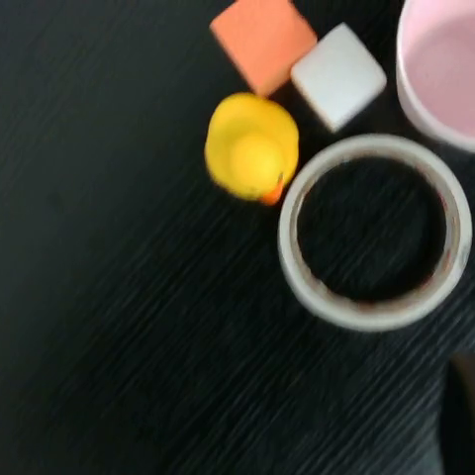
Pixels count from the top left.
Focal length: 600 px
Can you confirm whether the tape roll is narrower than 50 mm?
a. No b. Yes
a. No
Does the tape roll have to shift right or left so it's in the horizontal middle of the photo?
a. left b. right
a. left
